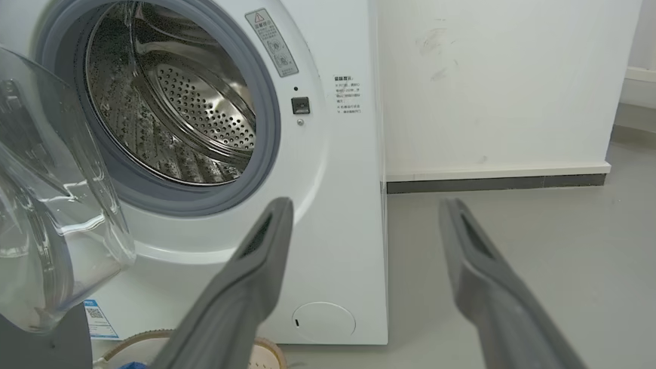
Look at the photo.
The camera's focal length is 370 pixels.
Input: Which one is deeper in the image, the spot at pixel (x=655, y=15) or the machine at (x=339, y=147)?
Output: spot at pixel (x=655, y=15)
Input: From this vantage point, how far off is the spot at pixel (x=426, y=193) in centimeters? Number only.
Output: 117
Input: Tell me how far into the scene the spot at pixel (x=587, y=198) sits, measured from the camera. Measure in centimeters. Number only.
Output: 103
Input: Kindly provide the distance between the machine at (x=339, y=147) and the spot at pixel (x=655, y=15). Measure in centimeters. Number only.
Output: 150
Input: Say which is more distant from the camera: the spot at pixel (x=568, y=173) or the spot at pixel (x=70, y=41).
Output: spot at pixel (x=568, y=173)
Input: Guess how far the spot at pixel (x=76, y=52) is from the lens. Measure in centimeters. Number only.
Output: 55
